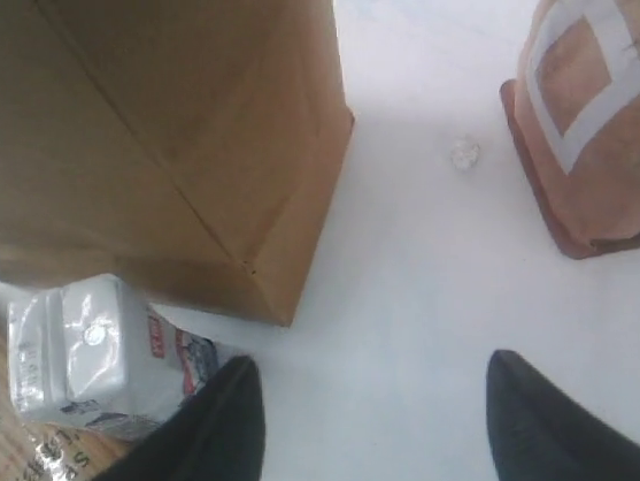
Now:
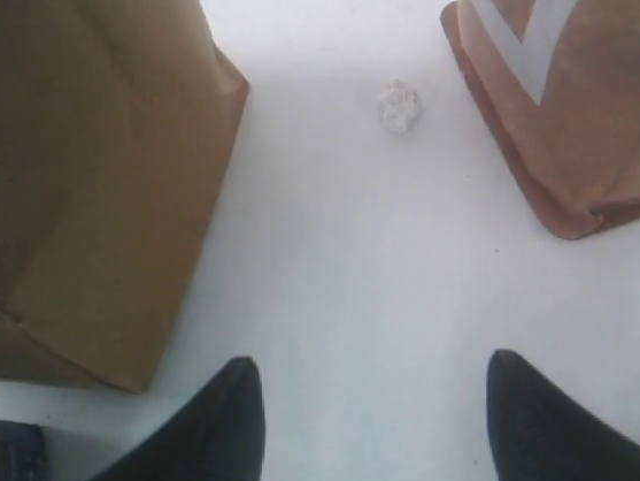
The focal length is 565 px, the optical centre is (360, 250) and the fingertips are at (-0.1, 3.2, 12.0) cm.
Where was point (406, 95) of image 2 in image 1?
[472, 147]
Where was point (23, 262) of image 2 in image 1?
[263, 239]
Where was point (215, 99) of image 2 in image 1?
[340, 133]
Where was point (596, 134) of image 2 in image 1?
[599, 200]
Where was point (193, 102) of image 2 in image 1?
[332, 139]
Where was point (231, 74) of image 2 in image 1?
[348, 113]
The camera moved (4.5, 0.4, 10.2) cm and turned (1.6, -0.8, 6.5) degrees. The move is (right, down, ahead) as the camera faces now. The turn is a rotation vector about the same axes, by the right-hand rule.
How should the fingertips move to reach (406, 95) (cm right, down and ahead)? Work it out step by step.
Same point in image 1: (472, 147)
Lens distortion: small
Corrected for the turn = (472, 147) rotated by (-1.6, 0.8, -6.5) degrees = (468, 151)
Parallax in x = 468 − 406 = 62 px
Pixels from centre = 468 − 360 = 108 px
Depth = (focal length × move right − pixels from centre × move ahead) ÷ parallax = (565 × 4.5 − 108 × 10.2) ÷ 62 = (2542.5 − 1101.6) ÷ 62 = 1440.9 ÷ 62 = 23.2 cm
Right of the camera = (x − centre x) × depth ÷ focal length = (406 − 360) × 23.2 ÷ 565 = 1.9 cm
Down from the camera = (y − centre y) × depth ÷ focal length = (95 − 250) × 23.2 ÷ 565 = -6.4 cm
Offset = (right, down, depth) − fingertips = (1.9, -6.4, 23.2) − (-0.1, 3.2, 12.0) = (2.0, -9.6, 11.2) cm
Between the fingers? no
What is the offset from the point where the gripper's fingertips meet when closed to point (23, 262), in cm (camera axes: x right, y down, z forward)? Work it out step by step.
Same point in image 1: (263, 239)
Lens distortion: small
Corrected for the turn = (263, 239) rotated by (-1.6, 0.8, -6.5) degrees = (271, 265)
Parallax in x = 271 − 23 = 248 px
Pixels from centre = 271 − 360 = -89 px
Depth = (focal length × move right − pixels from centre × move ahead) ÷ parallax = (565 × 4.5 − (-89) × 10.2) ÷ 248 = (2542.5 − (-907.8)) ÷ 248 = 3450.3 ÷ 248 = 13.9 cm
Right of the camera = (x − centre x) × depth ÷ focal length = (23 − 360) × 13.9 ÷ 565 = -8.3 cm
Down from the camera = (y − centre y) × depth ÷ focal length = (262 − 250) × 13.9 ÷ 565 = 0.3 cm
Offset = (right, down, depth) − fingertips = (-8.3, 0.3, 13.9) − (-0.1, 3.2, 12.0) = (-8.2, -2.9, 1.9) cm
Between the fingers? no
